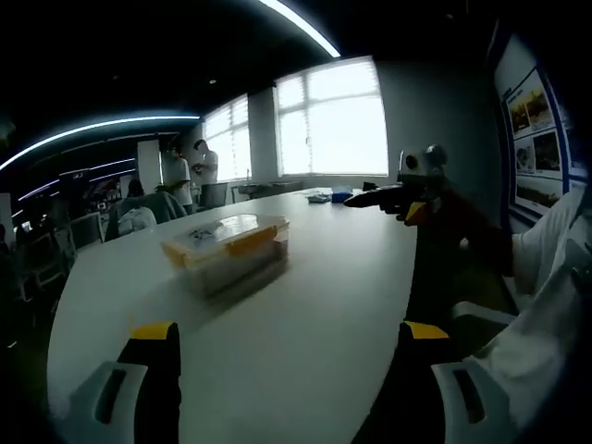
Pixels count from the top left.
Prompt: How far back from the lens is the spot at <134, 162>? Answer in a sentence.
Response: The depth is 13.7 ft.

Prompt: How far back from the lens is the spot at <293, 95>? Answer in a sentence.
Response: The depth is 8.7 ft.

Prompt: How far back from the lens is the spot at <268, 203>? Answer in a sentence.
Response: The depth is 4.1 ft.

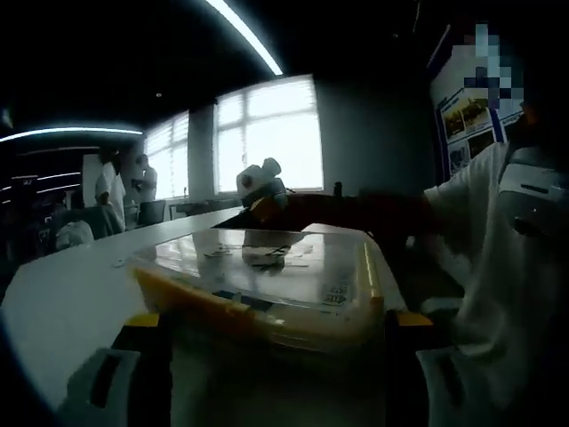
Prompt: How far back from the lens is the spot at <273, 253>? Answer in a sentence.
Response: The depth is 0.5 ft.

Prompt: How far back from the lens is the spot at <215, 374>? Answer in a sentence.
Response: The depth is 0.4 ft.

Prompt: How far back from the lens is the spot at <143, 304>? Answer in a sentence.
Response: The depth is 0.7 ft.

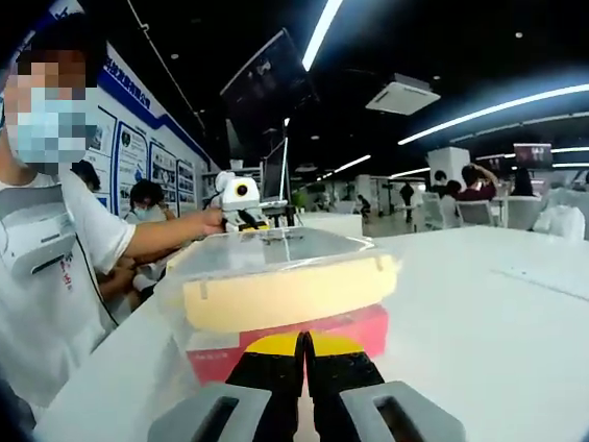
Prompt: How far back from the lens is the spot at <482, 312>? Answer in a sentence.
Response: The depth is 0.5 ft.

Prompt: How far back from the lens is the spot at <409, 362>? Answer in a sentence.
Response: The depth is 0.4 ft.

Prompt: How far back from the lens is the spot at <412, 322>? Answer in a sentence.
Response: The depth is 0.6 ft.

